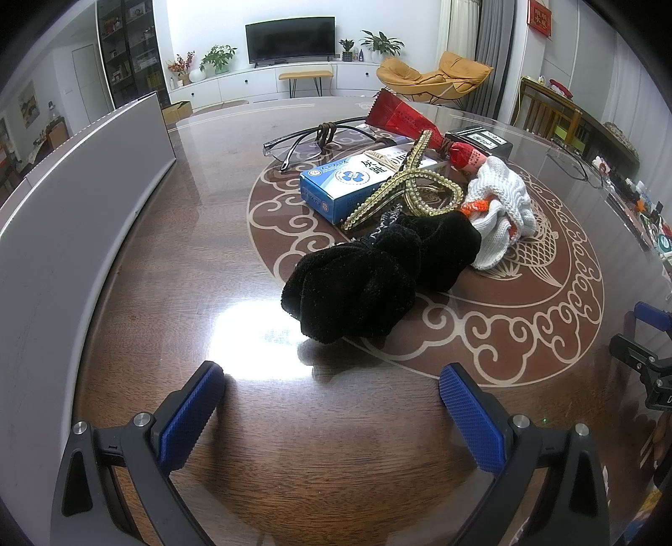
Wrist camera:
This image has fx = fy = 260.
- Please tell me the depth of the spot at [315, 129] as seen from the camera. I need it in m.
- I'd say 0.236 m.
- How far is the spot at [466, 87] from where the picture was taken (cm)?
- Somewhere near 133.6 cm.
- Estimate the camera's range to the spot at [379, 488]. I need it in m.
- Somewhere near 0.090 m.
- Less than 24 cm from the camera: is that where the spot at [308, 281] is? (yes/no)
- yes
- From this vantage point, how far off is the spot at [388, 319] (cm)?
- 11.8 cm or so.
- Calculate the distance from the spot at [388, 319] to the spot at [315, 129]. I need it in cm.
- Somewhere around 22.1 cm.
